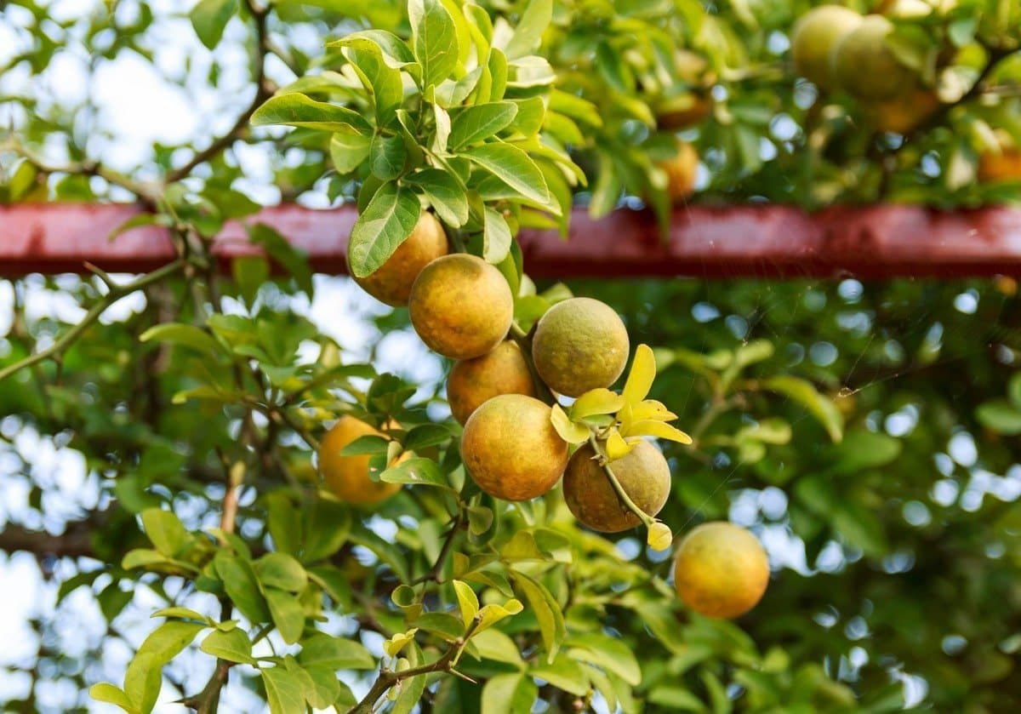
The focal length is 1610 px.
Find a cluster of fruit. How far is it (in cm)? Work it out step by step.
Pixel: (527, 419)
Edges: (373, 273), (760, 597)
Size in pixels = √((760 − 373)² + (597 − 273)²) = 505 px
True size ≈ 19.3 cm
Depth = focal length × true size / size in pixels = 1610 × 19.3 / 505 = 61.5 cm
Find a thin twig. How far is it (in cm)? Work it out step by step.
Pixel: (618, 483)
Edges: (588, 437), (647, 527)
Size in pixels = √((647 − 588)² + (527 − 437)²) = 108 px
True size ≈ 4.0 cm
Depth = focal length × true size / size in pixels = 1610 × 4.0 / 108 = 59.6 cm
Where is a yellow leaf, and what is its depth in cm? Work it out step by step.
Pixel: (657, 431)
Edges: (622, 429), (690, 437)
Size in pixels = √((690 − 622)² + (437 − 429)²) = 68 px
True size ≈ 2.6 cm
Depth = focal length × true size / size in pixels = 1610 × 2.6 / 68 = 61.6 cm
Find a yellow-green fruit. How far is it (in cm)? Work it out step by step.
Pixel: (512, 448)
Edges: (483, 404), (544, 493)
Size in pixels = √((544 − 483)² + (493 − 404)²) = 108 px
True size ≈ 4.0 cm
Depth = focal length × true size / size in pixels = 1610 × 4.0 / 108 = 59.6 cm
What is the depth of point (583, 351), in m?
0.609
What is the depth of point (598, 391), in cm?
60.1
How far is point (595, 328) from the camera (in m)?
0.611
